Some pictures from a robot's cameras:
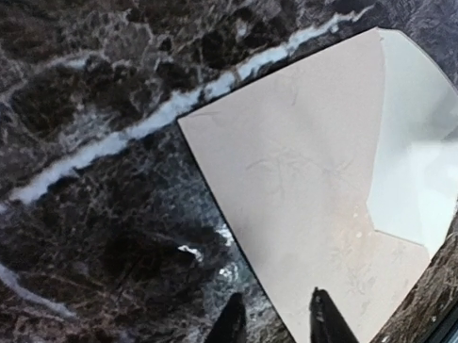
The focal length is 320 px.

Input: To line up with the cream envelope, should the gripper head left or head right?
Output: right
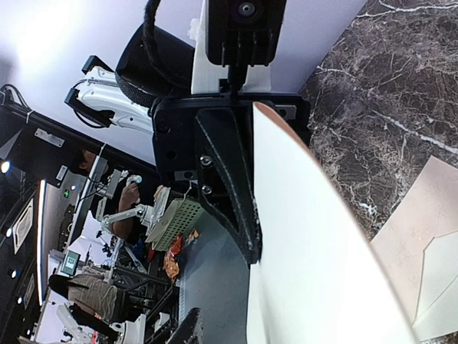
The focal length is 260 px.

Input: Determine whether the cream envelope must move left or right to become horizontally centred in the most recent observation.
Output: left
